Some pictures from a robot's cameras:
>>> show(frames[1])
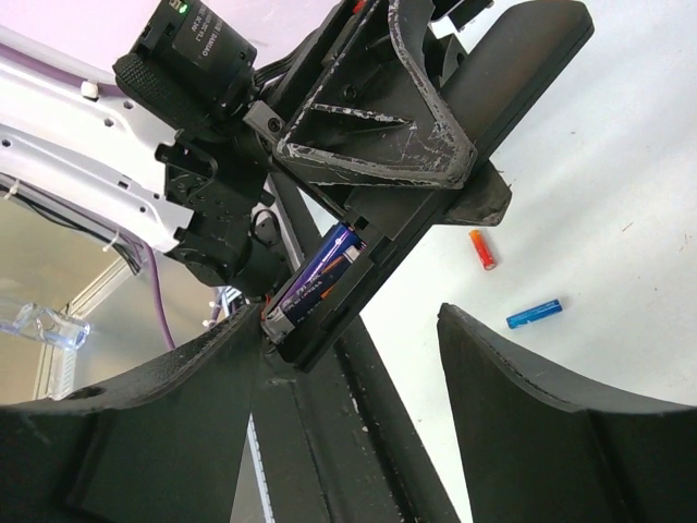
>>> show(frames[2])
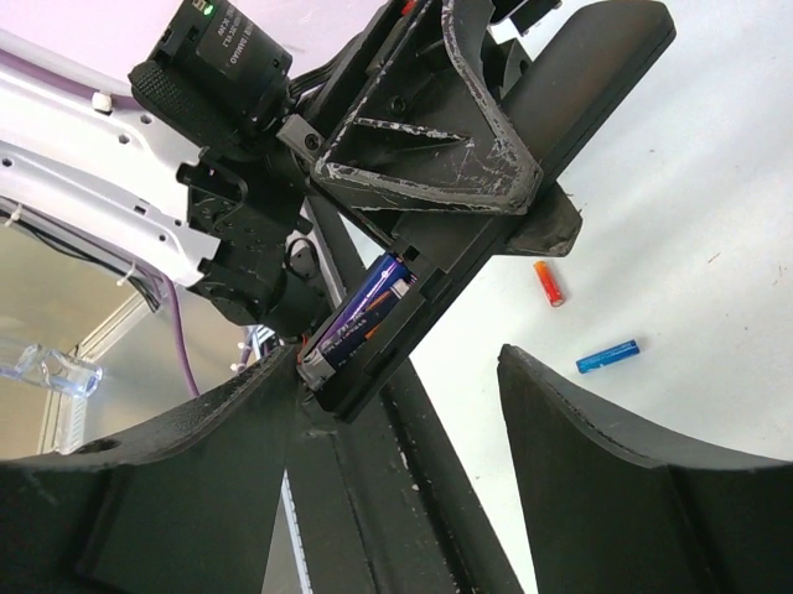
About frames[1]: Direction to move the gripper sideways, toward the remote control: right.
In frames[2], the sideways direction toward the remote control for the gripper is right.
